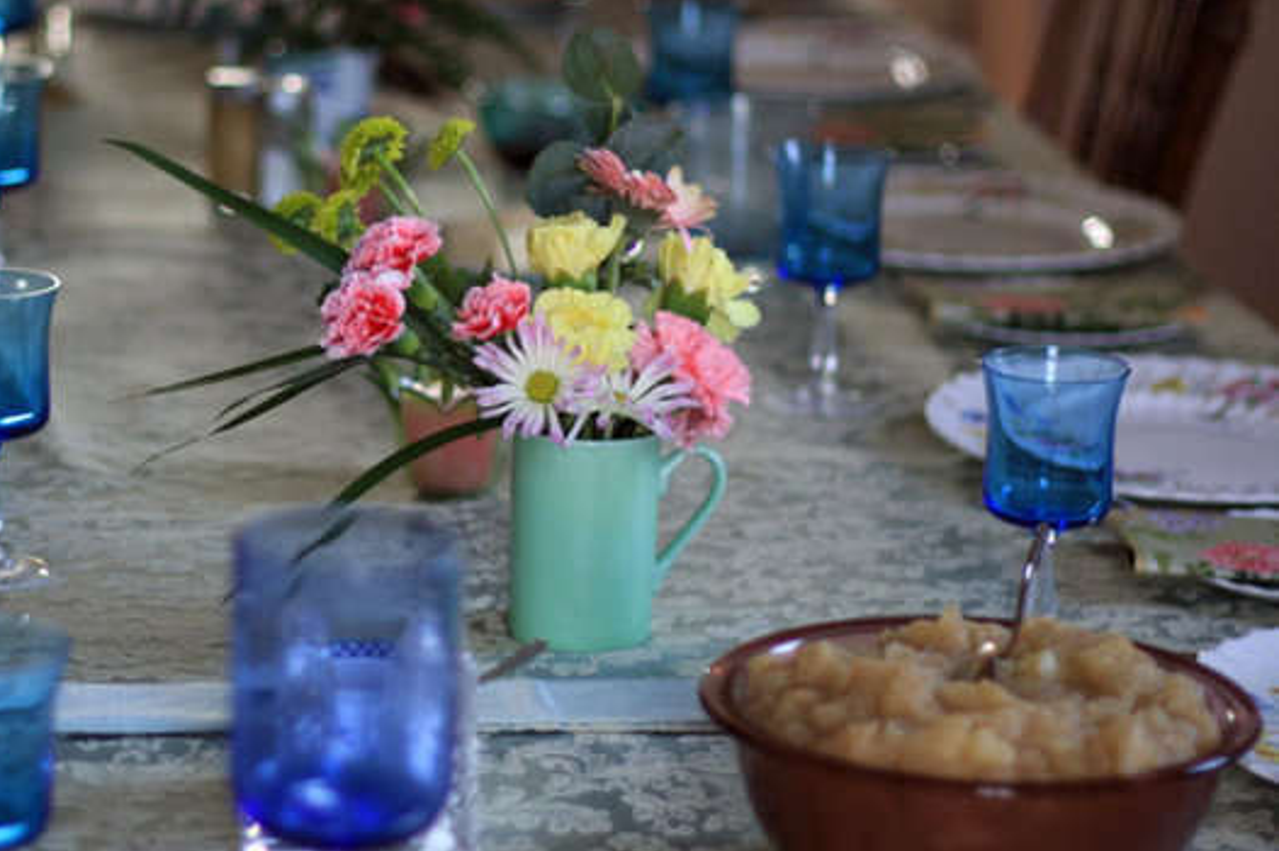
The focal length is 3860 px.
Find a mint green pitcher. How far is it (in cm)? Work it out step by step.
Position in the image: (594, 538)
Opposite edges: (550, 645), (635, 438)
Apparent size = √((635 - 550)² + (645 - 438)²) = 224 px
Physical size ≈ 10.0 cm
Depth = focal length × physical size / apparent size = 3860 × 10.0 / 224 = 172.3 cm
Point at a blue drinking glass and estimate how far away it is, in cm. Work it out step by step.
Position in the image: (344, 674)
Opposite edges: (339, 847), (348, 509)
Apparent size = √((348 - 339)² + (847 - 509)²) = 338 px
Physical size ≈ 12.4 cm
Depth = focal length × physical size / apparent size = 3860 × 12.4 / 338 = 141.6 cm
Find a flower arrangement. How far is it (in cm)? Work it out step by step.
Position in the image: (511, 319)
Opposite edges: (117, 144), (750, 290)
Apparent size = √((750 - 117)² + (290 - 144)²) = 650 px
Physical size ≈ 28.6 cm
Depth = focal length × physical size / apparent size = 3860 × 28.6 / 650 = 169.8 cm
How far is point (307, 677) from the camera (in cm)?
141.3
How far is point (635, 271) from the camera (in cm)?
173.4
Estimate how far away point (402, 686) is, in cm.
141.6
